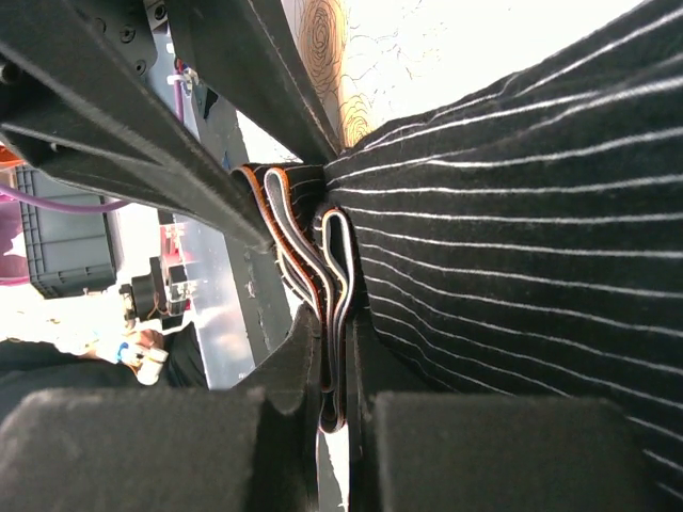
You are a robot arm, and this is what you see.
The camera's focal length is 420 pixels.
(1) Would you say the point at (300, 219) lies more than 30 centimeters from where the camera is?
Solution: no
(2) Estimate the distance between the camera and the orange-trimmed hem at (320, 277).
Solution: 12.7 centimeters
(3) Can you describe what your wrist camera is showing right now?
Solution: Black gripper jaws are pinching the folded edge of a dark fabric with thin white stripes, and the edge has orange trim. The cloth lies over a pale surface with a wood-grain-like line pattern. In the background there are a grey crate, a purple cable, some metal hardware and part of a person.
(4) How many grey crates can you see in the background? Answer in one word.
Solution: One
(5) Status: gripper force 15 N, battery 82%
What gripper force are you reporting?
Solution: My gripper force is 15 N.
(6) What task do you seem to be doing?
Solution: Gripping and handling striped cloth
